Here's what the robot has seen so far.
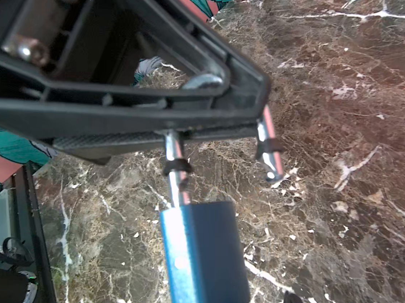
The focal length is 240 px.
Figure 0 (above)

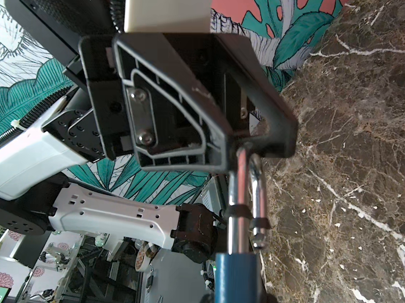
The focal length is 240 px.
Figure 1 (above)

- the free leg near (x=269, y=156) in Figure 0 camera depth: 2.9 inches.
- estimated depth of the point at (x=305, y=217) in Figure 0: 9.8 inches.
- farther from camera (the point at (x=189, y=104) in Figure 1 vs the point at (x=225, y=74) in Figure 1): The point at (x=225, y=74) in Figure 1.
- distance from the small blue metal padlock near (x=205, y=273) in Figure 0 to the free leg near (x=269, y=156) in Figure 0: 1.4 inches.
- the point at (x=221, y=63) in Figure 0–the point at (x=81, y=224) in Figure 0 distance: 15.9 inches.
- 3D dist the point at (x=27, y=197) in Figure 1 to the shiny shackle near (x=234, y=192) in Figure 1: 15.9 inches.
